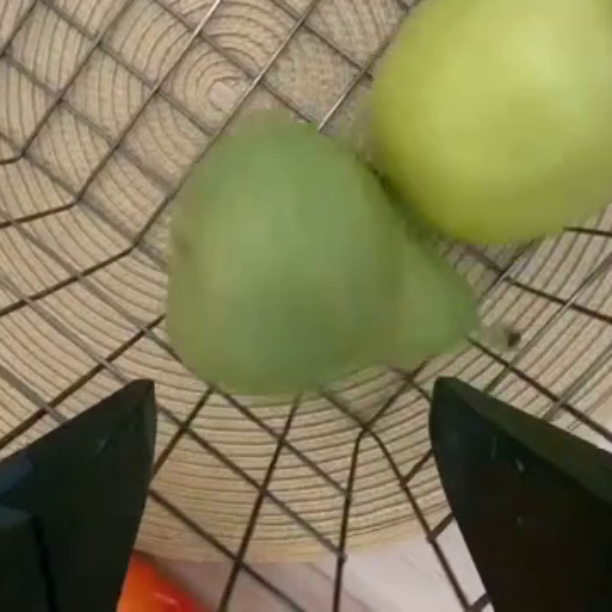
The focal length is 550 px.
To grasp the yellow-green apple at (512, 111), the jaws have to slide right.
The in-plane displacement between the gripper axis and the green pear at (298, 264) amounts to three millimetres to the right and twenty-one millimetres up.
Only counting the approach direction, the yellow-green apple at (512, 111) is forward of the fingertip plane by thirty-four millimetres.
